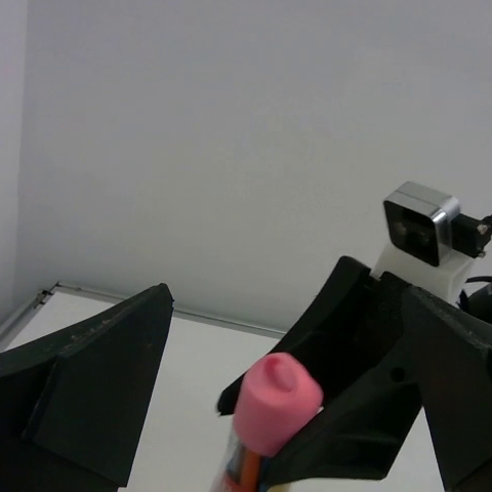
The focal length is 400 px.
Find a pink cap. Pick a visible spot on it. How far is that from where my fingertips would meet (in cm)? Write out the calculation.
Where the fingertips would meet: pixel (284, 296), depth ≈ 14.9 cm
Pink cap: pixel (280, 399), depth ≈ 18.5 cm
Forward = object depth − fingertip depth = 18.5 − 14.9 = 3.6 cm
Right of the fingertips ≈ -0.4 cm
Down from the fingertips ≈ 5.2 cm
Straight-line distance = √(forward² + right² + down²) = √(3.6² + (-0.4)² + 5.2²) = 6.3 cm
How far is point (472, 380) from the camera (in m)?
0.090
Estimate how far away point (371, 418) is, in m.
0.202
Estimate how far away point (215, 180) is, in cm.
72.3
